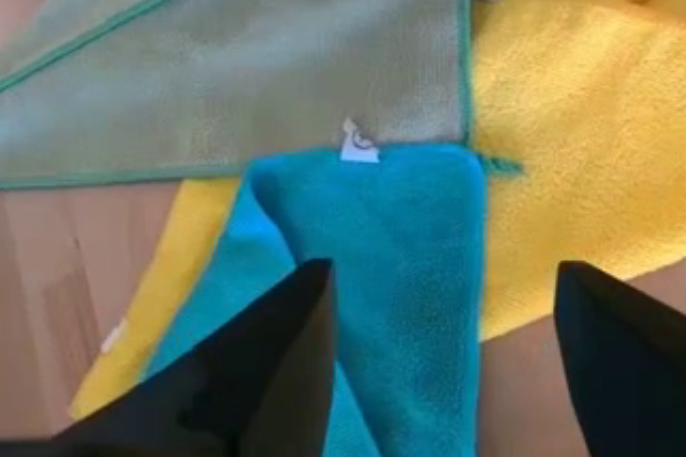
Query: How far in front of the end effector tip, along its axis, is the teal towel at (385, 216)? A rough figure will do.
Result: That'd be 0.21 m.
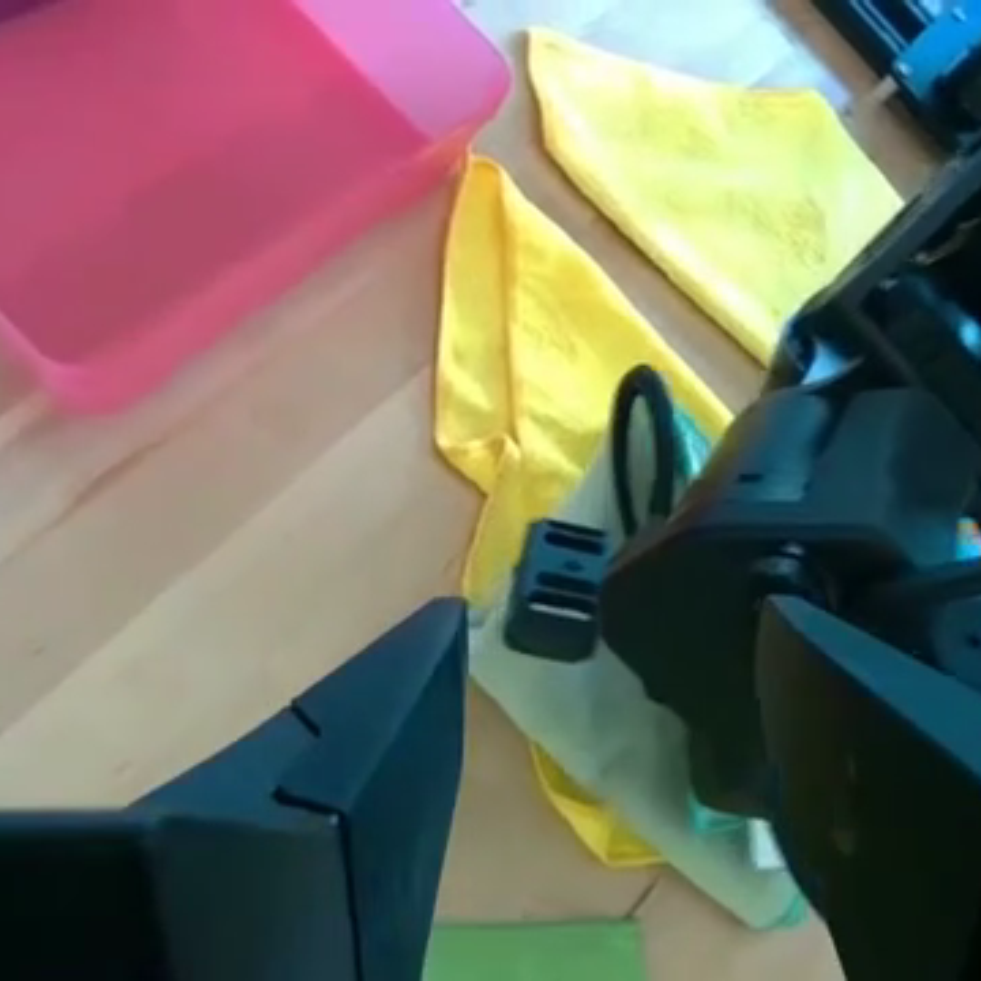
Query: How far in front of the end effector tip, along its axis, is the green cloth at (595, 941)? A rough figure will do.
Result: That'd be 0.19 m.
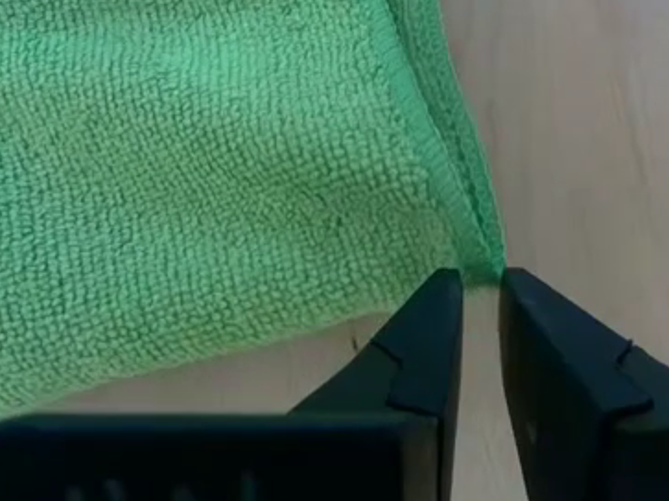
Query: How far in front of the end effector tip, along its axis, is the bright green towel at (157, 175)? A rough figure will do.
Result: That'd be 0.04 m.
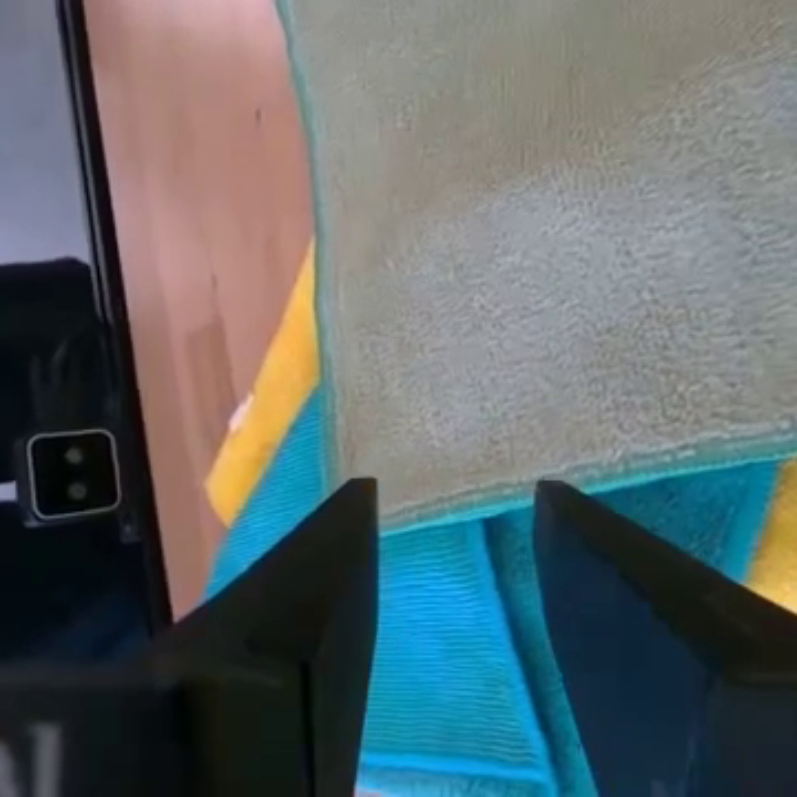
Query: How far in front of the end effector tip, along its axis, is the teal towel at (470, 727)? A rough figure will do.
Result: That'd be 0.08 m.
